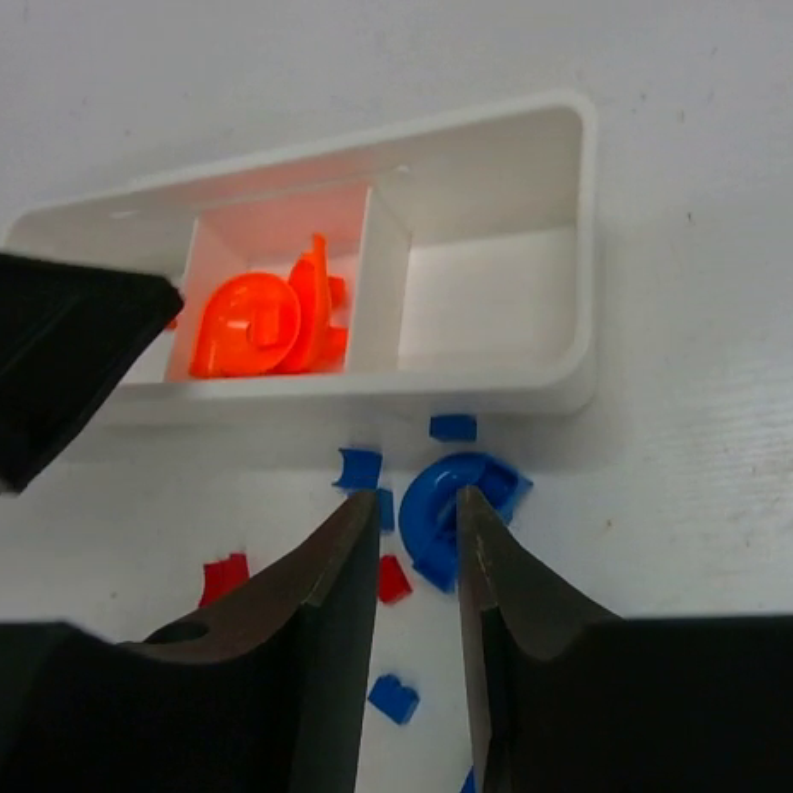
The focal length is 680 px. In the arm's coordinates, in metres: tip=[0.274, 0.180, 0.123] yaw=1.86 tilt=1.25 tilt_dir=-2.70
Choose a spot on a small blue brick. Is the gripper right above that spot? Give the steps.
Small blue brick: at (390, 696)
Spot straight below the gripper: (546, 558)
Offset right in the image ≈ -0.058 m
Offset up in the image ≈ -0.045 m
Image right, in the arm's axes = (cos(yaw), sin(yaw)) = (cos(1.86), sin(1.86)) = (-0.285, 0.958)
Image up, in the arm's axes = (-sin(yaw), cos(yaw)) = (-0.958, -0.285)
Move = offset right × image right + offset up × image up = -0.058 × (-0.285, 0.958) + (-0.045) × (-0.958, -0.285) = (0.060, -0.043) m
Target = tip + move = (0.274, 0.180) + (0.060, -0.043) = (0.334, 0.137) m
Distance to move = √(0.060² + (-0.043)²) = 0.074 m
Lined up (within 0.02 m)? 0.074 ≥ 0.02, so no
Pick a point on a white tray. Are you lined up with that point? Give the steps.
White tray: at (455, 217)
Spot straight below the gripper: (546, 558)
Offset right in the image ≈ -0.023 m
Offset up in the image ≈ 0.133 m
Image right, in the arm's axes = (cos(yaw), sin(yaw)) = (cos(1.86), sin(1.86)) = (-0.285, 0.958)
Image up, in the arm's axes = (-sin(yaw), cos(yaw)) = (-0.958, -0.285)
Move = offset right × image right + offset up × image up = -0.023 × (-0.285, 0.958) + 0.133 × (-0.958, -0.285) = (-0.121, -0.060) m
Target = tip + move = (0.274, 0.180) + (-0.121, -0.060) = (0.153, 0.120) m
Distance to move = √((-0.121)² + (-0.060)²) = 0.135 m
Lined up (within 0.02 m)? 0.135 ≥ 0.02, so no
